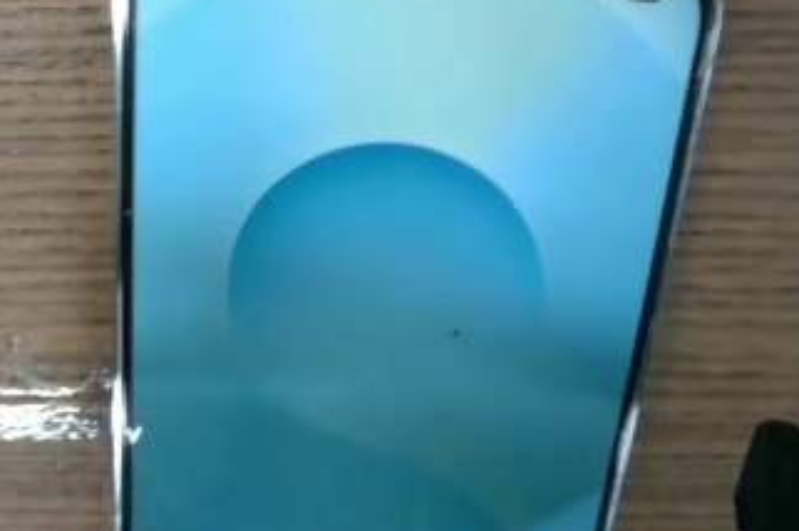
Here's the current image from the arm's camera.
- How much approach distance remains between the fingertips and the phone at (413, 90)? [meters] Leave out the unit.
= 0.026
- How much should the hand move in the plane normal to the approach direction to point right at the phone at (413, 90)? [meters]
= right 0.008 and up 0.038
